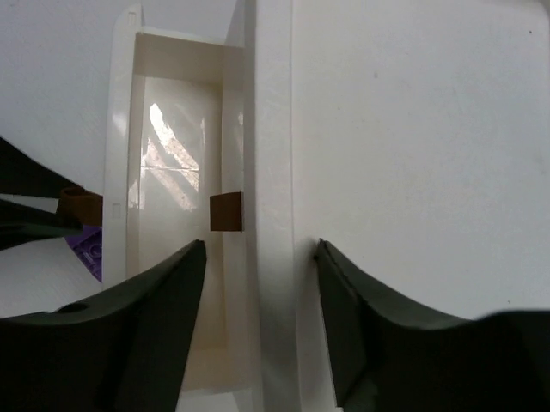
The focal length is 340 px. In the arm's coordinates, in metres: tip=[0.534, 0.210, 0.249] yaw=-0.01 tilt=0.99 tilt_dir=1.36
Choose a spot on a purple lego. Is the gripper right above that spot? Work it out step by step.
Purple lego: at (84, 245)
Where the gripper would land: (261, 248)
Error right in the picture ~ -0.118 m
Error up in the picture ~ -0.005 m
Picture right, in the arm's axes = (cos(yaw), sin(yaw)) = (cos(-0.01), sin(-0.01)) = (1.000, -0.010)
Picture up, in the arm's axes = (-sin(yaw), cos(yaw)) = (0.010, 1.000)
Move = error right * picture right + error up * picture up = -0.118 * (1.000, -0.010) + (-0.005) * (0.010, 1.000) = (-0.118, -0.004) m
Target = tip + move = (0.534, 0.210) + (-0.118, -0.004) = (0.416, 0.206) m
Distance to move = sqrt((-0.118)**2 + (-0.004)**2) = 0.118 m
Lined up (within 0.02 m)? 0.118 >= 0.02, so no
